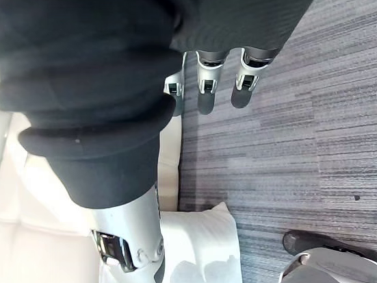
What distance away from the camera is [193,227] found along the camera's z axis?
50.5 centimetres

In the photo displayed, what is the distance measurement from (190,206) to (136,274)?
62.4 centimetres

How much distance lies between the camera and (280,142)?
59.2 centimetres

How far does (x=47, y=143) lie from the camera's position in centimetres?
5.0

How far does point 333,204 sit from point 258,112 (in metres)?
0.306

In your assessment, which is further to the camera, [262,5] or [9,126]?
[9,126]

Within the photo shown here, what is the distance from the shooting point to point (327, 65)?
0.584 m

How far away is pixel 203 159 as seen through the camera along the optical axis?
695 millimetres

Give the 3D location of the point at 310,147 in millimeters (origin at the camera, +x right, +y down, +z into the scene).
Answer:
(313, 15, 554)

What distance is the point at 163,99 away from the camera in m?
0.064

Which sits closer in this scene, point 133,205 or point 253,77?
point 133,205

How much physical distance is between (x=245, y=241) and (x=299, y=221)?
145 millimetres

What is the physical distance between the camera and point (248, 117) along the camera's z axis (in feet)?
2.159

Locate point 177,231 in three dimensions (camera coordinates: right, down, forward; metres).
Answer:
(-0.025, 0.205, 0.461)

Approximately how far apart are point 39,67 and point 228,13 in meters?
0.058

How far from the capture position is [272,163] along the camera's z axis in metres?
0.588

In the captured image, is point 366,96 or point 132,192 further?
point 366,96
